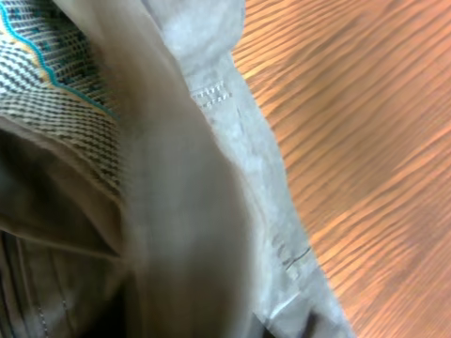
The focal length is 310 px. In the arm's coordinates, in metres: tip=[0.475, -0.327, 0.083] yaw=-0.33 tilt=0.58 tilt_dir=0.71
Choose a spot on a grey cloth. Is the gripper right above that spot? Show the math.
Grey cloth: pixel (2, 262)
Where the gripper would land: (132, 232)
Gap right in the image ~ -0.068 m
Gap up in the image ~ -0.013 m
Image right, in the arm's axes = (cos(yaw), sin(yaw)) = (cos(-0.33), sin(-0.33)) = (0.946, -0.324)
Image up, in the arm's axes = (-sin(yaw), cos(yaw)) = (0.324, 0.946)
Move = gap right * image right + gap up * image up = -0.068 * (0.946, -0.324) + (-0.013) * (0.324, 0.946) = (-0.069, 0.010) m
New position = tip + move = (0.475, -0.327) + (-0.069, 0.010) = (0.406, -0.317) m
Distance to move = sqrt((-0.069)**2 + 0.010**2) = 0.070 m
Lined up (within 0.02 m)? 0.070 >= 0.02, so no
